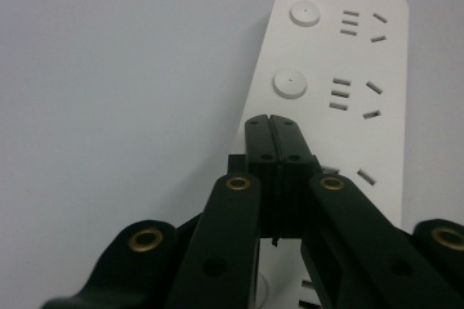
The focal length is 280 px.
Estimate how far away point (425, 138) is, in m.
0.151
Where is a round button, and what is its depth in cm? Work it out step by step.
Position in the image: (290, 83)
Opposite edges: (273, 83), (306, 83)
Span in pixels = 306 - 273 = 33 px
Actual span ≈ 1.5 cm
Distance = focal length × actual span / span in pixels = 280 × 1.5 / 33 = 12.7 cm
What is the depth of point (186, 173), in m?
0.142
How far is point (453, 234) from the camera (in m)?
0.062
